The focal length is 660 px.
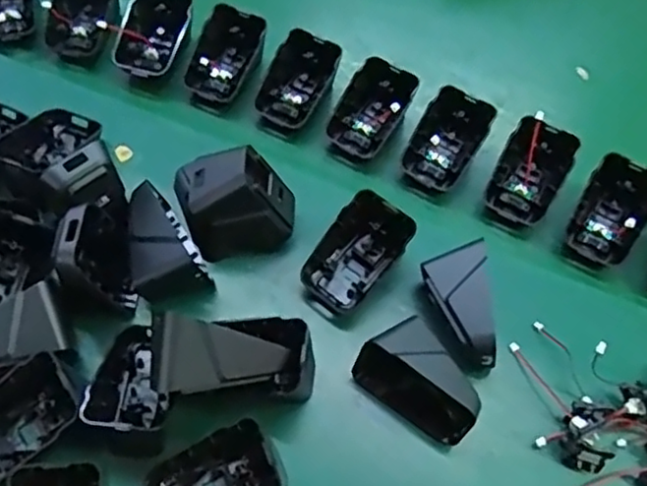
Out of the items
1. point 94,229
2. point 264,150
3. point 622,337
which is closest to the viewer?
point 94,229

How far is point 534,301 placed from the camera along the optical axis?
1.337 ft

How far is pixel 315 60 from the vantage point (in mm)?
467

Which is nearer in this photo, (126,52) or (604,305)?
(604,305)

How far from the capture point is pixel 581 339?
39.5 cm

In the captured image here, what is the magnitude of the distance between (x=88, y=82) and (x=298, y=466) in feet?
1.05

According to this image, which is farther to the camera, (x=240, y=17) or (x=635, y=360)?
(x=240, y=17)

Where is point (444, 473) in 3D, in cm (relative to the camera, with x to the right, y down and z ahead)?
(6.7, 12.8, 36.8)

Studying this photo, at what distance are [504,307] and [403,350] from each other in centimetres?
9.0

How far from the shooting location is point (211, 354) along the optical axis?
12.70 inches

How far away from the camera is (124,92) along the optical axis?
0.49 metres

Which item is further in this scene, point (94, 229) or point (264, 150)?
point (264, 150)

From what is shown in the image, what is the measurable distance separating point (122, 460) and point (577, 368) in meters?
0.26

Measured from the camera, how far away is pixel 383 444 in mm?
373

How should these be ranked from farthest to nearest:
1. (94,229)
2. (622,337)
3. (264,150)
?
1. (264,150)
2. (622,337)
3. (94,229)

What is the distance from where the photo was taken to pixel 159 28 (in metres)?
0.49

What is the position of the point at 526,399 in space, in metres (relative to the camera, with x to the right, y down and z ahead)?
(0.117, 0.090, 0.381)

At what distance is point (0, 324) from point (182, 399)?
0.10 meters

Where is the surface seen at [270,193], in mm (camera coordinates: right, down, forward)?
(-31, -29, 389)

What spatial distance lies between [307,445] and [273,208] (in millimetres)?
137

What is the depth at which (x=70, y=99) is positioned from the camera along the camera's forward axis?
48.2 cm

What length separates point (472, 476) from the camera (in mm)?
366

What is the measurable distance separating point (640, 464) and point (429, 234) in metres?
0.18
